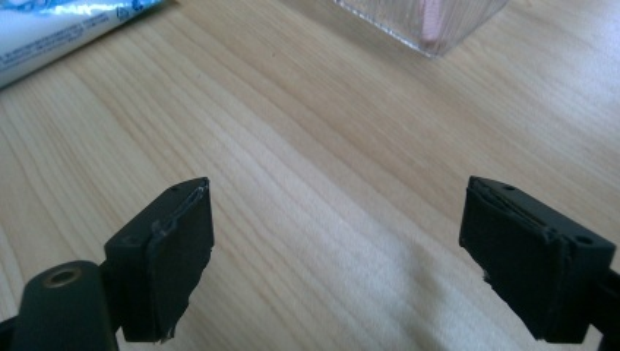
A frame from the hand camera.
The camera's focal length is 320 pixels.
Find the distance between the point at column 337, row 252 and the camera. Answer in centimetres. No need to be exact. approximately 13 centimetres
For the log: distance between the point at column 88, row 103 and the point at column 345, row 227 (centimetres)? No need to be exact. approximately 16 centimetres
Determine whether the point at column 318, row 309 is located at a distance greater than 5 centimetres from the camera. yes
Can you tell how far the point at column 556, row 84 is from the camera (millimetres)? approximately 164 millimetres
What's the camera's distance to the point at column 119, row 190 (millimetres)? approximately 148 millimetres
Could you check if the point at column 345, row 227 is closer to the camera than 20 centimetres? yes
